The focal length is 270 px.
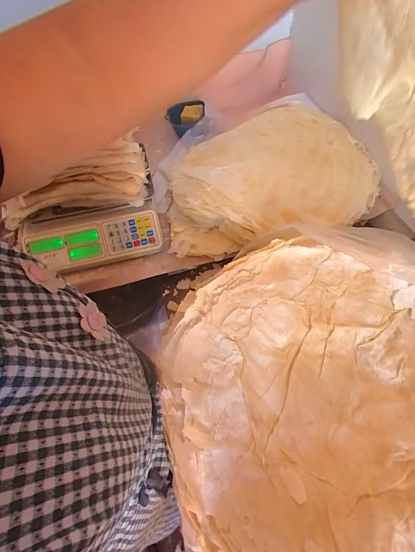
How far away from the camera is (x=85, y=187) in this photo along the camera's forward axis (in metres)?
0.606

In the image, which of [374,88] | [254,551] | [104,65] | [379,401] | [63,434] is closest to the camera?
[63,434]

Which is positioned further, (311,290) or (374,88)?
(311,290)

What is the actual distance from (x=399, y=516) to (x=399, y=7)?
0.553 meters

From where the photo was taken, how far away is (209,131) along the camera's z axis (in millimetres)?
954

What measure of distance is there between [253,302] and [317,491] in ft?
0.957

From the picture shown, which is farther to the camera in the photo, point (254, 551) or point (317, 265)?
point (317, 265)

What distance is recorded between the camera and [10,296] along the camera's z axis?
8.26 inches

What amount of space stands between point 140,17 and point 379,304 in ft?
1.789

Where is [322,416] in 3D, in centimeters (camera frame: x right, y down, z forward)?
(19.1, 23.4, 45.4)

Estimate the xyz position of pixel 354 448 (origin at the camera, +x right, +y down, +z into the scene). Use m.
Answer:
(0.229, 0.269, 0.425)

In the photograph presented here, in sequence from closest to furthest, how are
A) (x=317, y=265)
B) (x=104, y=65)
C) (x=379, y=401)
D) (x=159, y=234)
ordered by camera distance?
(x=104, y=65)
(x=379, y=401)
(x=317, y=265)
(x=159, y=234)

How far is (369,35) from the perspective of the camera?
0.834ft

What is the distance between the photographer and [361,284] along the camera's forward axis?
0.533 meters

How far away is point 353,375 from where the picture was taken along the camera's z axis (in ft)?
1.588

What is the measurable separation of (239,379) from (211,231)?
0.365 metres

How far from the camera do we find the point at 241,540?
1.141 ft

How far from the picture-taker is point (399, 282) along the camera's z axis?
0.518 m

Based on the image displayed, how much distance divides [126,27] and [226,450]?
1.651ft

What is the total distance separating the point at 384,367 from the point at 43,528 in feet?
1.715

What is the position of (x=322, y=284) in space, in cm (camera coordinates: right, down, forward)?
(23.0, 1.8, 54.7)

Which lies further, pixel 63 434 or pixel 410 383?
pixel 410 383

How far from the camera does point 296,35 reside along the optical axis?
2.808 ft
